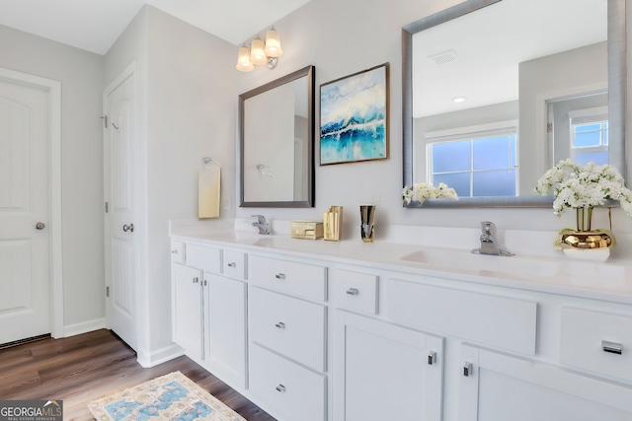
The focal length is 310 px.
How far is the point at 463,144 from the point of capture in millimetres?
1455

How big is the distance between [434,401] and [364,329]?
0.31 m

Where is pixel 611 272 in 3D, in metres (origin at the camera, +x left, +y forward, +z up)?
(-0.95, 1.01, -0.20)

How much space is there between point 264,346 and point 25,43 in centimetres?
288

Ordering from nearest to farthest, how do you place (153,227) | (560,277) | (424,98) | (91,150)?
1. (560,277)
2. (424,98)
3. (153,227)
4. (91,150)

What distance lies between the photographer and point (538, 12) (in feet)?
4.07

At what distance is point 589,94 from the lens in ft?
3.79

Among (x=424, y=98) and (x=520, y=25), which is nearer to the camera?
(x=520, y=25)

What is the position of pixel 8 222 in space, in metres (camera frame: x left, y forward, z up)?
(2.33, 2.38, -0.09)

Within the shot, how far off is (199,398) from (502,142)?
78.6 inches

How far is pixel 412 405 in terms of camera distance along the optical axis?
104 cm

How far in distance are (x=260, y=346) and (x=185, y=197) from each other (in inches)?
49.0

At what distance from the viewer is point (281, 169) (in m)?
2.19

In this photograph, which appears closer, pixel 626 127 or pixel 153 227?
pixel 626 127

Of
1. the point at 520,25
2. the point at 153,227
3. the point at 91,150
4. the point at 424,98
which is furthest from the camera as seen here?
the point at 91,150

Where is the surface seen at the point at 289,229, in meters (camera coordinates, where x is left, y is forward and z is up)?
(0.18, 2.14, -0.13)

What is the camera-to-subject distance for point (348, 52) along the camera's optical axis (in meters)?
1.82

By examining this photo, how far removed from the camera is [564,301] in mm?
795

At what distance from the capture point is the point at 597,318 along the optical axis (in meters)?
0.75

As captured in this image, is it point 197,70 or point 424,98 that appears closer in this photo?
point 424,98

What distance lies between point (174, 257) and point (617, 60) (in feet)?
8.06

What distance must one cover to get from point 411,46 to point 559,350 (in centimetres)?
141

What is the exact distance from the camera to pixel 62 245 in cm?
256
